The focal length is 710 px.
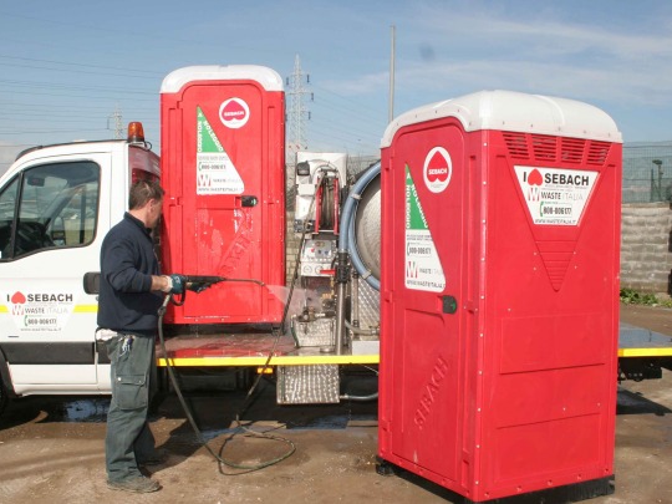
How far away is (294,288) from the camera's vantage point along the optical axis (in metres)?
6.38

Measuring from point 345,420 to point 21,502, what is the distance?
9.91 ft

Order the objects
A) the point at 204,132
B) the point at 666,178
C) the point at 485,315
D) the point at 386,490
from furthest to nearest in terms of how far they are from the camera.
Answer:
the point at 666,178 → the point at 204,132 → the point at 386,490 → the point at 485,315

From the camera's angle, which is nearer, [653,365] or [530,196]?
[530,196]

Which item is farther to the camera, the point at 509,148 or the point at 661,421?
the point at 661,421

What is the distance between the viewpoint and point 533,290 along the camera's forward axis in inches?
173

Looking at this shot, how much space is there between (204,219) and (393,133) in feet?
6.87

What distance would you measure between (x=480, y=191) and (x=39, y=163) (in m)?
3.88

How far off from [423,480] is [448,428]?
85 centimetres

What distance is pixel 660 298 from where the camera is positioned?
14777 millimetres

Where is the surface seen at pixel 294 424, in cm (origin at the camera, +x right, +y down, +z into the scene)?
(-39, 163, 664)

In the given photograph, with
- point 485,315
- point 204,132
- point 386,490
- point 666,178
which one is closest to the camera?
point 485,315

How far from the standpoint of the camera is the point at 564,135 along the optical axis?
14.7ft

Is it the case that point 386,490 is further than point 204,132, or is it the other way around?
point 204,132

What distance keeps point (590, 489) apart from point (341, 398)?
6.58ft

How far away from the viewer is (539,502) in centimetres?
479

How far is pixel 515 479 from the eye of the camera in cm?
441

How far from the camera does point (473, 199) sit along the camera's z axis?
423cm

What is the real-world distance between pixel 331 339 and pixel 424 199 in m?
1.80

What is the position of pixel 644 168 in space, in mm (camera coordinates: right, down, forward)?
(6737, -1827, 15774)

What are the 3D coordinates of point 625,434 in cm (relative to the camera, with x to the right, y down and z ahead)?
(260, 164, 647)

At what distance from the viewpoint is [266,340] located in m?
6.19

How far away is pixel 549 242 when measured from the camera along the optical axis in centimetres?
445
